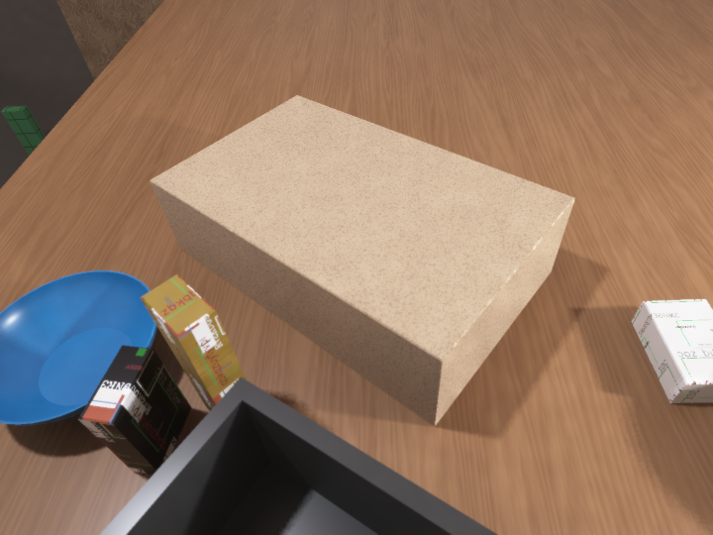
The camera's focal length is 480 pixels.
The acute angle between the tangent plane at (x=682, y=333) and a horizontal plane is 0 degrees.
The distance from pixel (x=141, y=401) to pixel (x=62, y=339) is 0.137 metres.
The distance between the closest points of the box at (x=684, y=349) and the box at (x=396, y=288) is 0.062 metres.
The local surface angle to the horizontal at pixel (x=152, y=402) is 90 degrees.
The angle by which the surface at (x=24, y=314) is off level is 57 degrees.
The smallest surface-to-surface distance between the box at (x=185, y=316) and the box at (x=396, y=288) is 0.058 metres.
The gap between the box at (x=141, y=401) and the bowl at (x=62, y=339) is 0.011 metres.
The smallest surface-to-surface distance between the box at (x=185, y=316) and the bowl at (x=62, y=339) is 0.036 metres.
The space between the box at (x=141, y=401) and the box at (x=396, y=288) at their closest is 0.084 metres.
